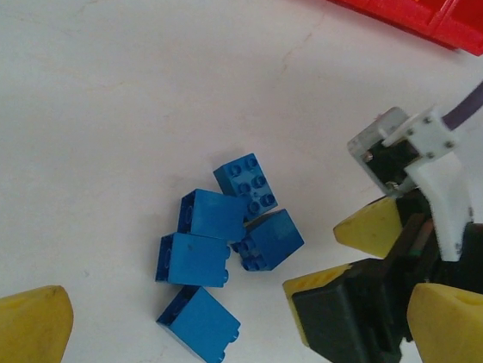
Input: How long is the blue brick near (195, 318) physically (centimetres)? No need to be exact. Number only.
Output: 5
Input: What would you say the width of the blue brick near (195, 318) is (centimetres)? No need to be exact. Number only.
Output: 3
